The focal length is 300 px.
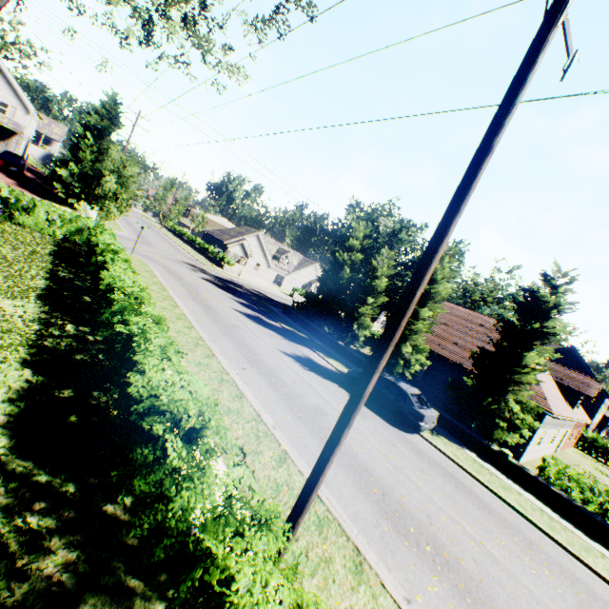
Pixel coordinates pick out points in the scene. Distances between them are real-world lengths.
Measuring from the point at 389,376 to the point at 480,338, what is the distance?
1136 cm

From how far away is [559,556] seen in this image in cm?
948

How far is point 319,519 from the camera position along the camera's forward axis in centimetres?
620

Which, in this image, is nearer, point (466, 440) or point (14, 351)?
point (14, 351)

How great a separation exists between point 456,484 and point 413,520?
4294 millimetres

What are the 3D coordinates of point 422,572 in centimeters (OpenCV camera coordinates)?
(241, 550, 625)

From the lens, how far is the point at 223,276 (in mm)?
35781

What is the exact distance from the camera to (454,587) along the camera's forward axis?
626cm

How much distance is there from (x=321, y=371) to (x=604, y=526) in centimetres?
1283

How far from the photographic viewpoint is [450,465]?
491 inches

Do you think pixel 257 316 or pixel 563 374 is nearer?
pixel 257 316

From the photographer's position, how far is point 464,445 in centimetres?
1560

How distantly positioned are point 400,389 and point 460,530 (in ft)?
22.1

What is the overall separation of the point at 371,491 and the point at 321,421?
10.1ft

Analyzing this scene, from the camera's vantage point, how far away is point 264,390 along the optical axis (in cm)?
1109

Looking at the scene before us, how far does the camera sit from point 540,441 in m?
19.2

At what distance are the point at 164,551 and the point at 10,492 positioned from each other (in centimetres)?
247

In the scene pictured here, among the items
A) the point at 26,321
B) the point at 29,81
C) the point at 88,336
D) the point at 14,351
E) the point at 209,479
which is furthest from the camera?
the point at 29,81

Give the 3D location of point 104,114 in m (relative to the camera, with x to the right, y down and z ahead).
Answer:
(-19.30, -18.29, 29.34)

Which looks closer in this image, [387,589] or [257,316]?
[387,589]

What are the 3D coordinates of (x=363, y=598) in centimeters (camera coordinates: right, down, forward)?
(98, 481, 499)

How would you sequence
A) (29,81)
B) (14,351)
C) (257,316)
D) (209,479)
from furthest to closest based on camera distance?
(29,81) → (257,316) → (14,351) → (209,479)

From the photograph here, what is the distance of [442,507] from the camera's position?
29.6 ft
